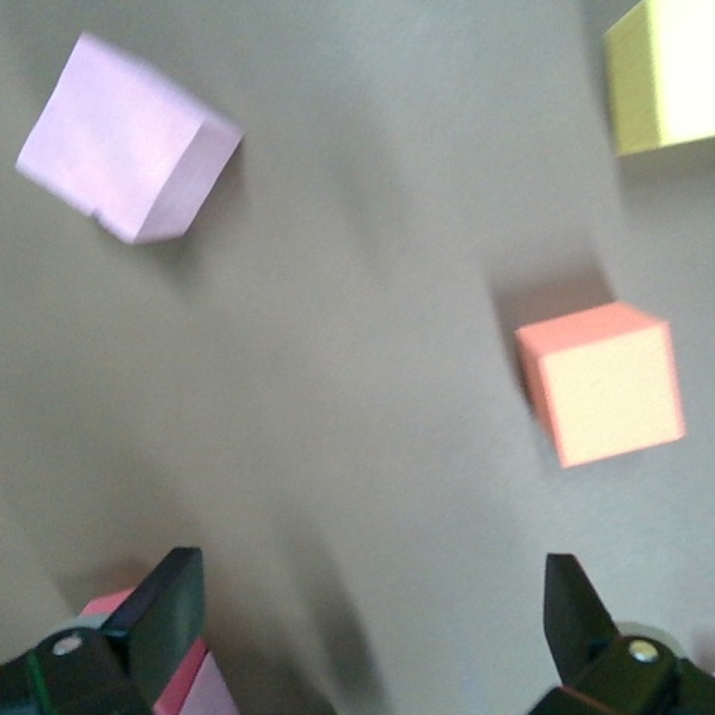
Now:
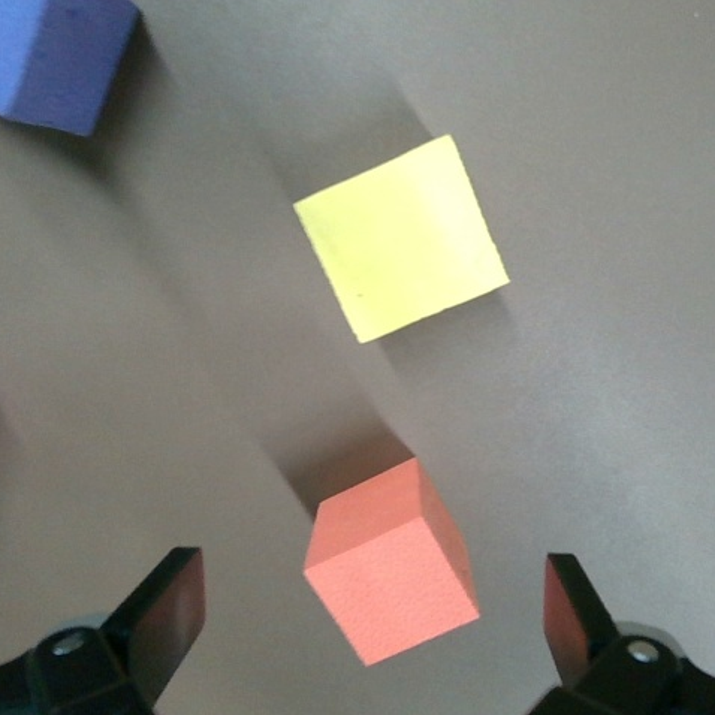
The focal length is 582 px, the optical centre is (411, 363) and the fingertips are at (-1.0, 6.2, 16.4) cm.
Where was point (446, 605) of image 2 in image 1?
[655, 419]
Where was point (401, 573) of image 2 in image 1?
[625, 377]
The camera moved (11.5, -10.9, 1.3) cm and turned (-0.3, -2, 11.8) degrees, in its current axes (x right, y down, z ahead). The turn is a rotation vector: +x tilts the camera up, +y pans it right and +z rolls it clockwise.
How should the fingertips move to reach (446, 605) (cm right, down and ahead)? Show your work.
In image 1: (655, 419)
Lens distortion: small
With the camera's turn undone = (655, 419) rotated by (0.3, 2, -11.8) degrees = (685, 363)
Shift in y = 363 - 605 = -242 px
Pixels from centre = 363 - 363 = 0 px
Depth = (focal length × move down - pixels from centre × move ahead) / shift = (582 × (-10.9) - 0 × 1.3) / (-242) = (-6343.8 - 0) / (-242) = -6343.8 / (-242) = 26.2 cm
Right of the camera = (x - centre x) × depth / focal length = (446 - 411) × 26.2 / 582 = 1.6 cm
Down from the camera = (y - centre y) × depth / focal length = (605 - 363) × 26.2 / 582 = 10.9 cm
From the fingertips = (right, down, depth) - fingertips = (1.6, 10.9, 26.2) - (-1.0, 6.2, 16.4) = (2.6, 4.7, 9.8) cm
Would closing now pinch that exact spot? no
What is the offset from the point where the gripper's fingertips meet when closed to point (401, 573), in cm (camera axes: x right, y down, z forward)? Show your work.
In image 1: (625, 377)
Lens distortion: small
With the camera's turn undone = (625, 377) rotated by (0.3, 2, -11.8) degrees = (646, 327)
Shift in y = 327 - 573 = -246 px
Pixels from centre = 327 - 363 = -36 px
Depth = (focal length × move down - pixels from centre × move ahead) / shift = (582 × (-10.9) - (-36) × 1.3) / (-246) = (-6343.8 - (-46.8)) / (-246) = -6297 / (-246) = 25.6 cm
Right of the camera = (x - centre x) × depth / focal length = (401 - 411) × 25.6 / 582 = -0.4 cm
Down from the camera = (y - centre y) × depth / focal length = (573 - 363) × 25.6 / 582 = 9.2 cm
From the fingertips = (right, down, depth) - fingertips = (-0.4, 9.2, 25.6) - (-1.0, 6.2, 16.4) = (0.6, 3.0, 9.2) cm
Would closing now pinch that exact spot? no
